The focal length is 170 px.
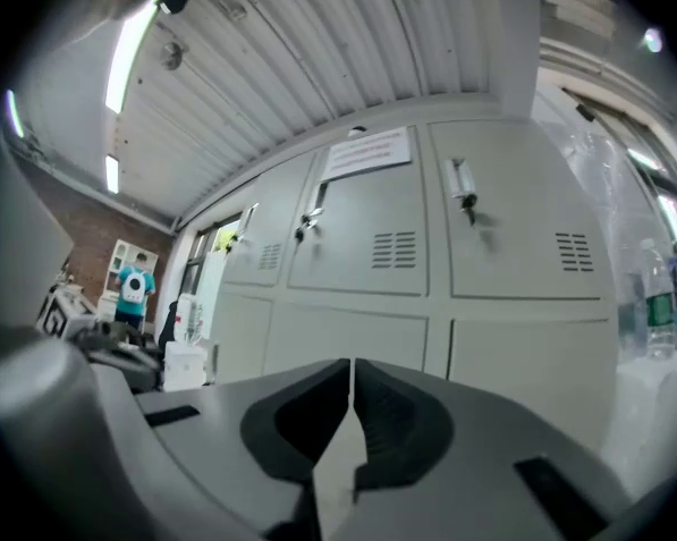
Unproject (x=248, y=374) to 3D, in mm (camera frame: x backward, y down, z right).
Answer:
(-321, 227, -201)

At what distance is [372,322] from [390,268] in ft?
0.28

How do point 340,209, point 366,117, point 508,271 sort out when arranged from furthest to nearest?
point 366,117
point 340,209
point 508,271

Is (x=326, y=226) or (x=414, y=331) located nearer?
(x=414, y=331)

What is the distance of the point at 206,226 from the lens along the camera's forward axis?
285.8 centimetres

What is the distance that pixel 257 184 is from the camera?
0.59 metres

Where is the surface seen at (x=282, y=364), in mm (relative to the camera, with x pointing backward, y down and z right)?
(-286, 173, -105)

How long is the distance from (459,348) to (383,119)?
145.4 centimetres

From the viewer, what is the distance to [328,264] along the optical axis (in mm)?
308

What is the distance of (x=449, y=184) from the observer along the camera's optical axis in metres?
0.24

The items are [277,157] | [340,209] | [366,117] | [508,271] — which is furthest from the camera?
[277,157]

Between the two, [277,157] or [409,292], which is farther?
[277,157]

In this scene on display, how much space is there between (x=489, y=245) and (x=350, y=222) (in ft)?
0.76

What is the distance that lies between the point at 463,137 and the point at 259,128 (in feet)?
6.13

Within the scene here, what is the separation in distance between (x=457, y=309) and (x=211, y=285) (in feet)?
9.35

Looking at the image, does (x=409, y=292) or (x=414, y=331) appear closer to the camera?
(x=414, y=331)

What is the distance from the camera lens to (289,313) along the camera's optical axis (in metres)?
0.32

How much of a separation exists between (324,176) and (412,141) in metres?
0.22

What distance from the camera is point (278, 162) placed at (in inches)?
59.54

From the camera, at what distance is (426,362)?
184 mm

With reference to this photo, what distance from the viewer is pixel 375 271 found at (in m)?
0.26

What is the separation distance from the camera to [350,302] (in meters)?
0.26

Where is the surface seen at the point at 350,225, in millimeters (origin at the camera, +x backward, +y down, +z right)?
(-312, -85, 23)
